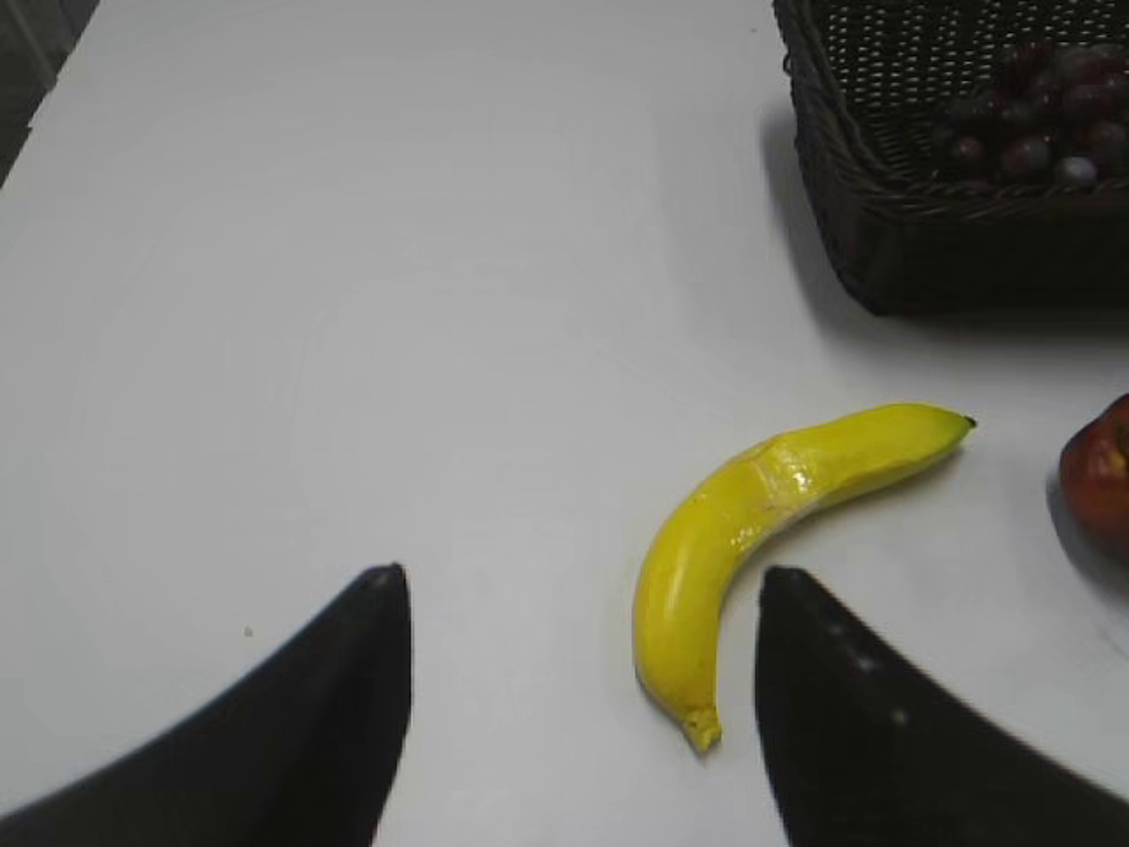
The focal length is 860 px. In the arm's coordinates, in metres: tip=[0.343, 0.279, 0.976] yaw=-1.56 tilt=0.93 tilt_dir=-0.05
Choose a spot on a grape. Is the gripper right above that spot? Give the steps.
Grape: at (1076, 168)
Where the gripper would land: (519, 835)
Offset right in the picture ≈ 0.223 m
Offset up in the picture ≈ 0.251 m
Picture right, in the arm's axes = (cos(yaw), sin(yaw)) = (cos(-1.56), sin(-1.56)) = (0.011, -1.000)
Picture up, in the arm's axes = (-sin(yaw), cos(yaw)) = (1.000, 0.011)
Move = offset right × picture right + offset up × picture up = 0.223 × (0.011, -1.000) + 0.251 × (1.000, 0.011) = (0.253, -0.220) m
Target = tip + move = (0.343, 0.279) + (0.253, -0.220) = (0.596, 0.059) m
Length of the move = √(0.253² + (-0.220)²) = 0.335 m
Lined up (within 0.02 m)? 0.335 ≥ 0.02, so no
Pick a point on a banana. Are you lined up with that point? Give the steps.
Banana: at (801, 472)
Where the gripper would land: (519, 835)
Offset right in the picture ≈ 0.112 m
Offset up in the picture ≈ 0.137 m
Picture right, in the arm's axes = (cos(yaw), sin(yaw)) = (cos(-1.56), sin(-1.56)) = (0.011, -1.000)
Picture up, in the arm's axes = (-sin(yaw), cos(yaw)) = (1.000, 0.011)
Move = offset right × picture right + offset up × picture up = 0.112 × (0.011, -1.000) + 0.137 × (1.000, 0.011) = (0.138, -0.110) m
Target = tip + move = (0.343, 0.279) + (0.138, -0.110) = (0.481, 0.169) m
Length of the move = √(0.138² + (-0.110)²) = 0.176 m
Lined up (within 0.02 m)? 0.176 ≥ 0.02, so no
